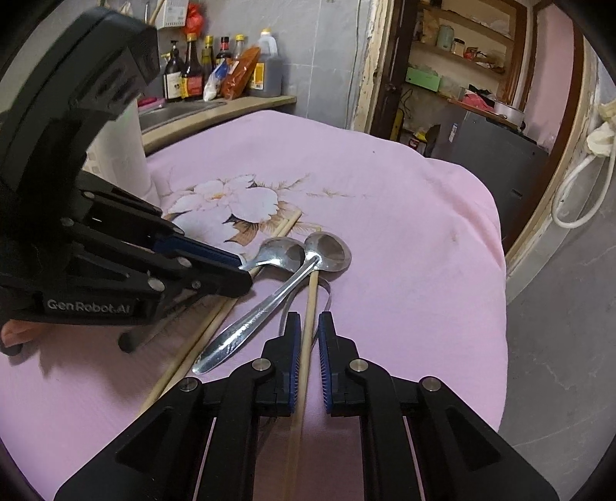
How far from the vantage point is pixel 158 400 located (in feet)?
0.179

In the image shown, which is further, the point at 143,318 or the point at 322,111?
the point at 322,111

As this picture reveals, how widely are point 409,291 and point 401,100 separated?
6.486ft

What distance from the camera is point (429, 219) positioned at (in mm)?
216

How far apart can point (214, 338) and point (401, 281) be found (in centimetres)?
13.0

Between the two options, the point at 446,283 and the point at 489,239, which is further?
the point at 489,239

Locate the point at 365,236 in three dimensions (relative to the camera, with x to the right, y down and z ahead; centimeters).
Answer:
(5.0, -1.7, 19.3)

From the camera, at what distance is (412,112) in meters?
1.517

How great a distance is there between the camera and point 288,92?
66.4 centimetres

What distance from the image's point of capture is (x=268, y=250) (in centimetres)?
16.0

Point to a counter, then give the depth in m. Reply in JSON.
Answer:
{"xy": [216, 110], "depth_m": 0.488}

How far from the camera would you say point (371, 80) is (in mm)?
540

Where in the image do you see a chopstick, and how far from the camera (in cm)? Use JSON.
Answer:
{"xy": [310, 308], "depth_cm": 13.4}

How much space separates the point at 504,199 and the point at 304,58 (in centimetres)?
105.2

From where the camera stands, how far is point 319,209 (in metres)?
0.214

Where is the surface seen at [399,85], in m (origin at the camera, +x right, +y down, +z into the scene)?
(0.580, -1.060, 1.091)

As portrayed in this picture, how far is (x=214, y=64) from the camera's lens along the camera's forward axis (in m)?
0.606

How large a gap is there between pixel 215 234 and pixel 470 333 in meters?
0.204

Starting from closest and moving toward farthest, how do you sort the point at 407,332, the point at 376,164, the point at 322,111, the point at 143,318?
1. the point at 143,318
2. the point at 407,332
3. the point at 376,164
4. the point at 322,111
